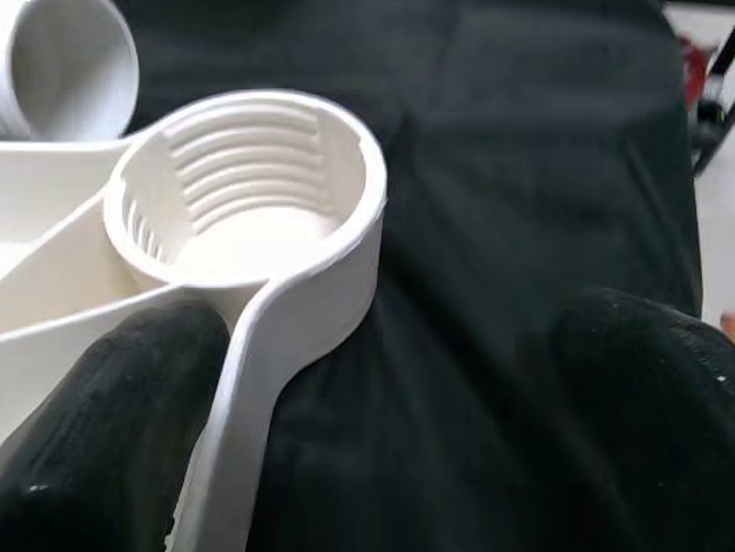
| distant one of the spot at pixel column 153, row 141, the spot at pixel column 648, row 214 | the spot at pixel column 648, row 214 |
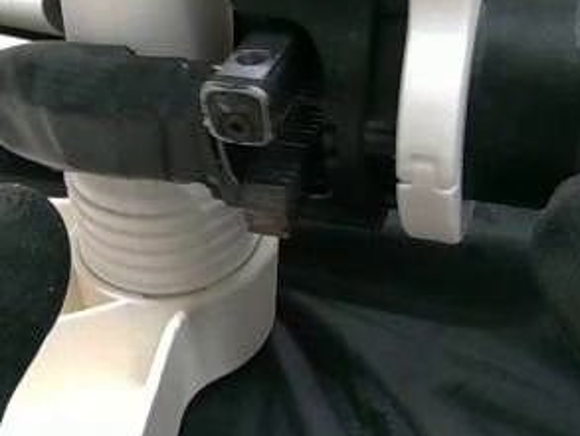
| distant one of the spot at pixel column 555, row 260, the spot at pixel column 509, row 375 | the spot at pixel column 509, row 375 |
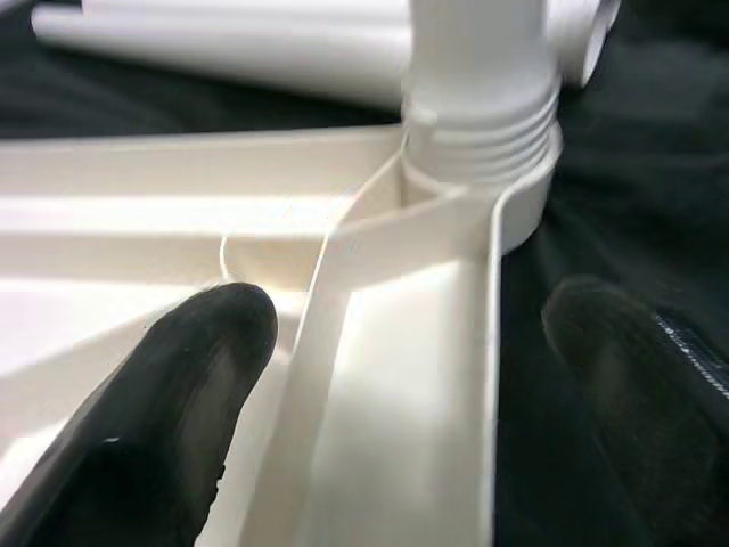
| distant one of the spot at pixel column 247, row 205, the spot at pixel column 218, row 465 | the spot at pixel column 247, row 205 |
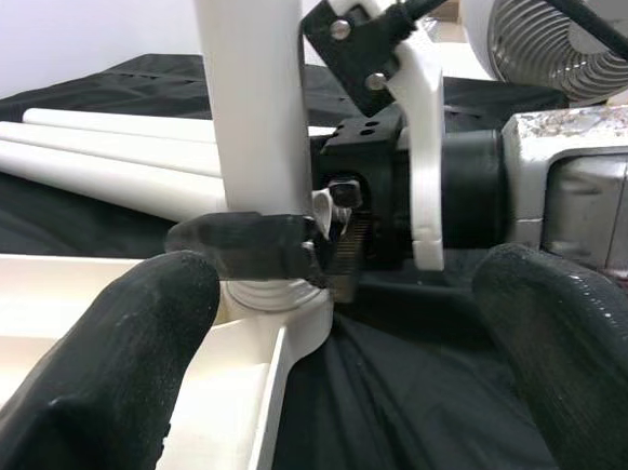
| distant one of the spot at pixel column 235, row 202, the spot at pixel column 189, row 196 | the spot at pixel column 189, row 196 |
